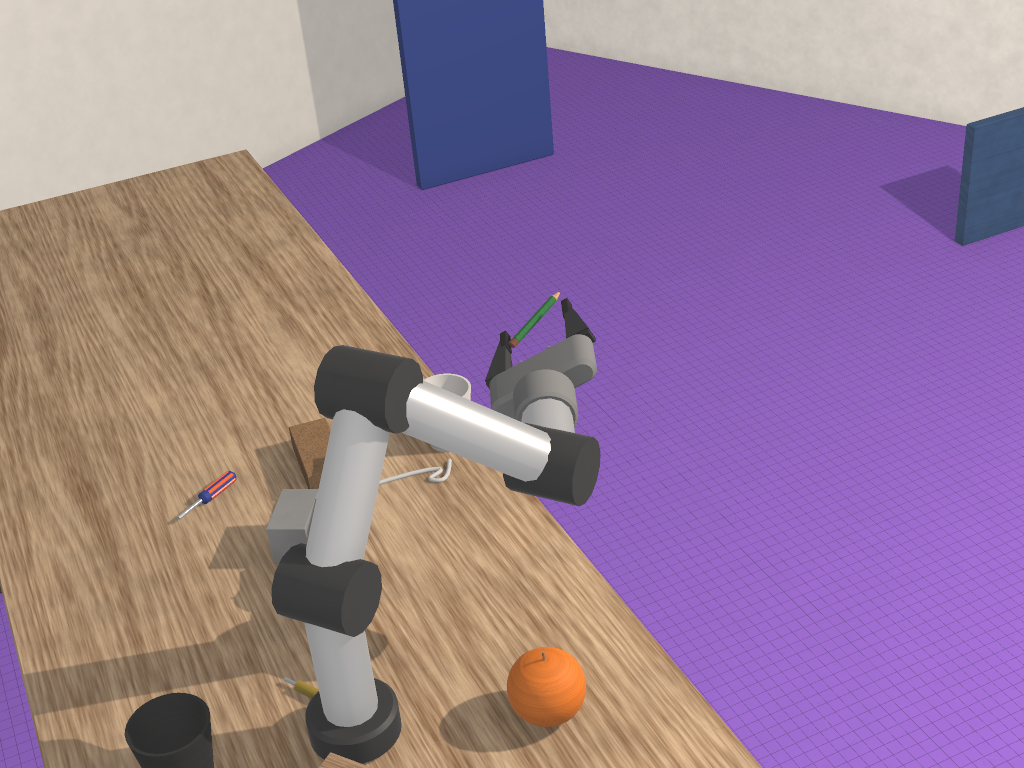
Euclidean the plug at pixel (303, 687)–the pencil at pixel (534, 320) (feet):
1.5
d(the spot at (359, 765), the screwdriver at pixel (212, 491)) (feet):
1.7
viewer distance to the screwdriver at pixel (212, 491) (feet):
5.4
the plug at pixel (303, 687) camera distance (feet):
4.5
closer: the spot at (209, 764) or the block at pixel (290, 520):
spot at (209, 764)
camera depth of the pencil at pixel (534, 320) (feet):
5.0
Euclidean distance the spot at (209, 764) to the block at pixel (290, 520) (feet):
1.1
